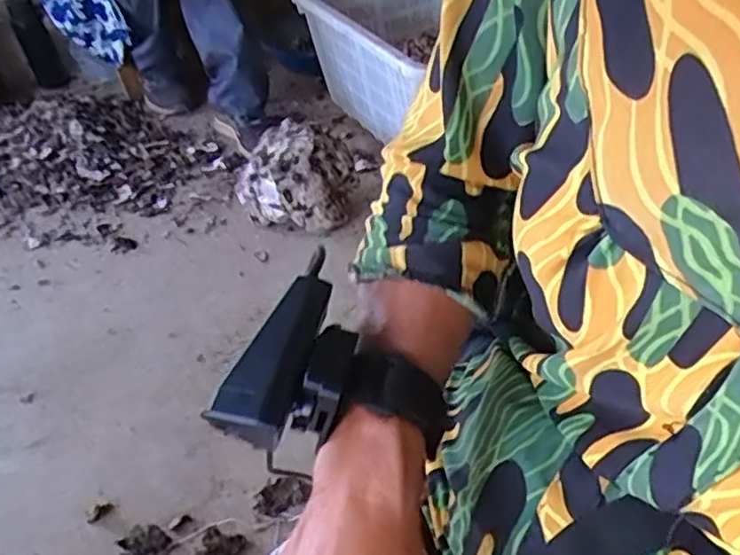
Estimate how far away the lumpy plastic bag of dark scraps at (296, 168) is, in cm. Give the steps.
Edges: (236, 179), (357, 178)
Real size: about 22.0 cm
Apparent size = sqrt((357 - 236)^2 + (179 - 178)^2) = 121 px
Focal length: about 660 px
Depth = focal length * real size / apparent size = 660 * 22.0 / 121 = 120.0 cm
